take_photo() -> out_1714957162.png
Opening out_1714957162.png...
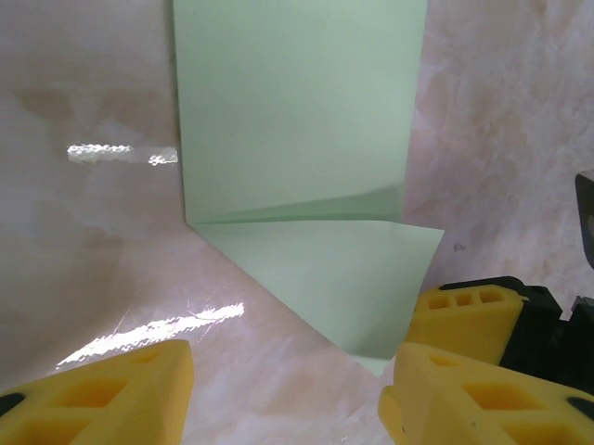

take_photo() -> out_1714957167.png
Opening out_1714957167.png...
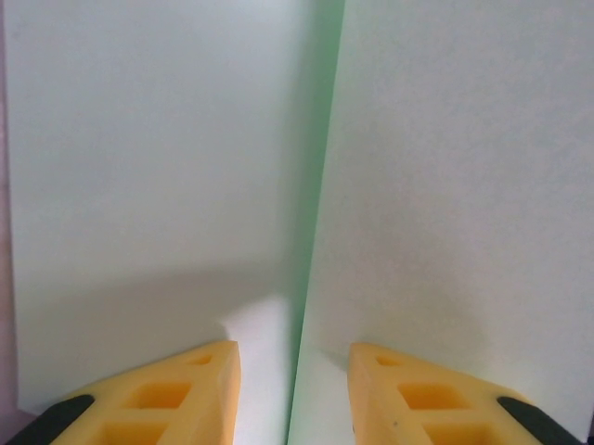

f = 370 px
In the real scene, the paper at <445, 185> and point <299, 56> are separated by 4 centimeters, point to point.
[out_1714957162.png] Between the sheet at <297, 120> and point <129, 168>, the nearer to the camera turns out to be point <129, 168>.
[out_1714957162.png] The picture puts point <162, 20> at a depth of 9 centimeters.
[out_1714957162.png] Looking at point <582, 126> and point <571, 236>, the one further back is point <571, 236>.
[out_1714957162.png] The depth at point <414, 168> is 17 centimeters.
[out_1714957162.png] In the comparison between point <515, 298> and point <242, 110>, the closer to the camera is point <242, 110>.
